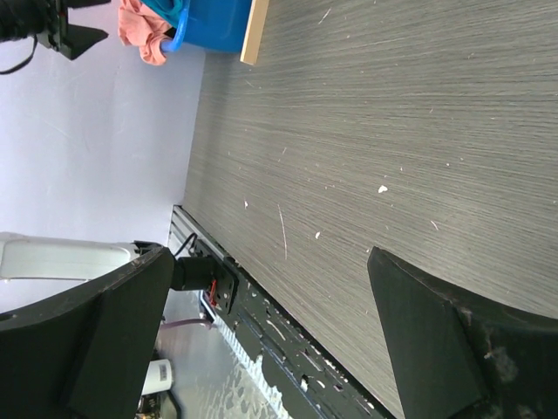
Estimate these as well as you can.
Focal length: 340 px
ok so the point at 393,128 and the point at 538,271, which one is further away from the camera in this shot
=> The more distant is the point at 393,128.
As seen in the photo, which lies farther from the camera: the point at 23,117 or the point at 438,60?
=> Farther: the point at 23,117
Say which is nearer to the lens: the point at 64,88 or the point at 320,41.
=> Looks like the point at 320,41.
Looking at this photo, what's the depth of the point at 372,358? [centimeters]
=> 33.2 centimetres or so.
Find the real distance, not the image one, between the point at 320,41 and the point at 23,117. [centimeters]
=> Approximately 63.2 centimetres.
